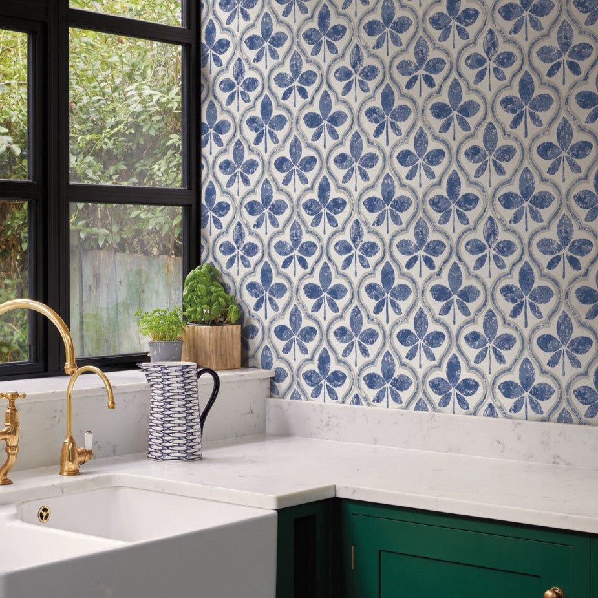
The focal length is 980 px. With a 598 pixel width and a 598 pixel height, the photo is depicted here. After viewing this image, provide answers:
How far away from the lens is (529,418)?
255 cm

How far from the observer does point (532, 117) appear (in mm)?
2525

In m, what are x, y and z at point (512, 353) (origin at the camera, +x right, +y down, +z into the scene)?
(0.56, 0.14, 2.57)

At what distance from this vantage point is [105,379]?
2.41 m

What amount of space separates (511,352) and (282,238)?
32.2 inches

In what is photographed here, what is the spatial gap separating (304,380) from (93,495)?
0.84 meters

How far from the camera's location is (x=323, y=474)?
2.35 metres

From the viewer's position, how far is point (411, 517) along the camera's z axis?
2.13 metres

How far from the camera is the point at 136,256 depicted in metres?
3.06

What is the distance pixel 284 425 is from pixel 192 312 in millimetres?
447

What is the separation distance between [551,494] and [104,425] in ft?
3.81

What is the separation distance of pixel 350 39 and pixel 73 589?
69.5 inches

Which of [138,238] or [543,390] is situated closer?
[543,390]

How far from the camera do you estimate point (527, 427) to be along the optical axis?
8.26 feet

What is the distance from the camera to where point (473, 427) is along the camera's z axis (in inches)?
103

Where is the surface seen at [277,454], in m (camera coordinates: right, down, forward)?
(-0.06, 0.42, 2.63)

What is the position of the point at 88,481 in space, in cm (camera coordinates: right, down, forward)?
(-50, 44, 233)

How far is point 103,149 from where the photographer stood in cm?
299

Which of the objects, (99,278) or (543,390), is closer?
(543,390)

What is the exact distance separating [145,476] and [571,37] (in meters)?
1.52
